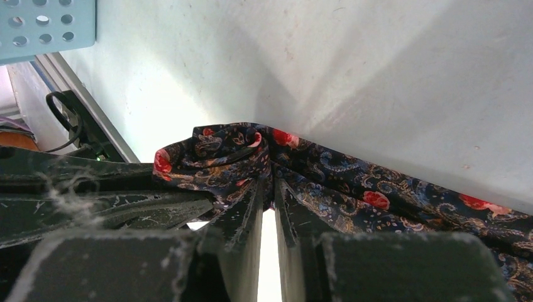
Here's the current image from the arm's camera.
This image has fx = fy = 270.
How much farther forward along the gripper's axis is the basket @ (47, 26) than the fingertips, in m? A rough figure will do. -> About 0.12 m, forward only.
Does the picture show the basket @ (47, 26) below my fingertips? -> No.
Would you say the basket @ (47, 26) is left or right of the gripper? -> The answer is left.
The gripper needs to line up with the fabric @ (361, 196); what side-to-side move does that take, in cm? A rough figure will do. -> Should be 4 cm to the right.
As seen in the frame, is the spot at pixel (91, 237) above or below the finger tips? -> The spot at pixel (91, 237) appears below the finger tips in the frame.
